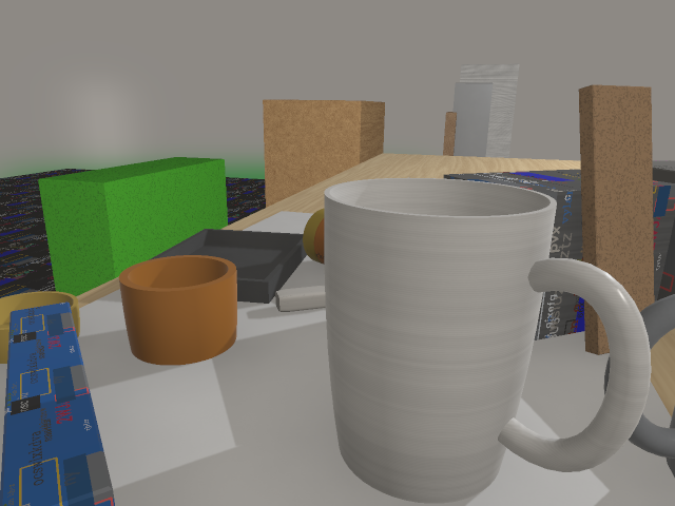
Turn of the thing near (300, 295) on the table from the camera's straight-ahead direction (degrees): 72 degrees
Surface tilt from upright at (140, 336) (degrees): 3 degrees
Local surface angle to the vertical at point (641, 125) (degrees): 13 degrees
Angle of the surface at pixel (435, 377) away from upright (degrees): 3 degrees
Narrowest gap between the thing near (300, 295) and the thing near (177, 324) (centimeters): 3.4 cm
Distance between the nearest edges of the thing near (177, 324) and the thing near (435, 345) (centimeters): 8.3 cm
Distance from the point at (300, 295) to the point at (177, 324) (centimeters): 9.5 cm
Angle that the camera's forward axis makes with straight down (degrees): 73 degrees
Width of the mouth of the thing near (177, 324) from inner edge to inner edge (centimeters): 5.4 cm
